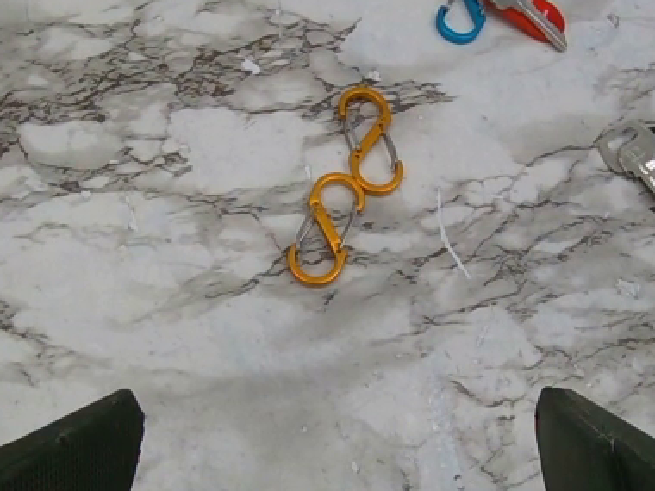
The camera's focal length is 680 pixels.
Give the 3D distance separating the orange clips located at (349,183) and the spot at pixel (569,271).
A) 4 inches
B) 14 inches
C) 8 inches
D) 27 inches
=> A
How far off is the orange clips located at (349,183) from whoever took this picture?
A) 11 inches
B) 24 inches
C) 51 inches
D) 5 inches
=> A
Checking: how far is the spot at pixel (533,143) from my camera right now?
A) 26 inches
B) 12 inches
=> B
How far is the spot at pixel (155,109) from me, looking through this camera?
A) 4 inches
B) 12 inches
C) 8 inches
D) 6 inches
=> B
how far apart the spot at pixel (492,162) and the spot at pixel (533,143)
Round it.
=> 1 inch.
which of the spot at pixel (380,443) and the spot at pixel (33,16) does the camera see from farther away
A) the spot at pixel (33,16)
B) the spot at pixel (380,443)
=> A
